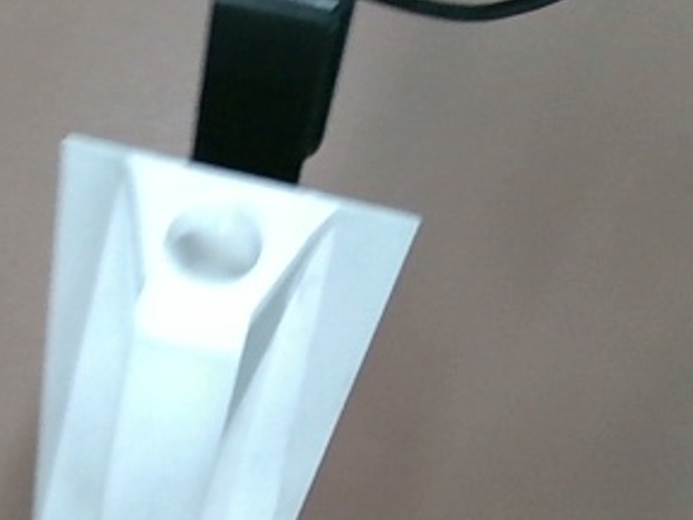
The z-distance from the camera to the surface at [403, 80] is 0.791m.
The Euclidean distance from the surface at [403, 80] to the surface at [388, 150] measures 0.064m.
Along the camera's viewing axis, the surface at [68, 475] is 0.305m out.
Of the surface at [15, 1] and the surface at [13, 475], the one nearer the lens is the surface at [13, 475].
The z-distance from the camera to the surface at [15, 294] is 0.646m.
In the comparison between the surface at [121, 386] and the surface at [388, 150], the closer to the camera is the surface at [121, 386].
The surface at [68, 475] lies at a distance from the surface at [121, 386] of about 0.045m.
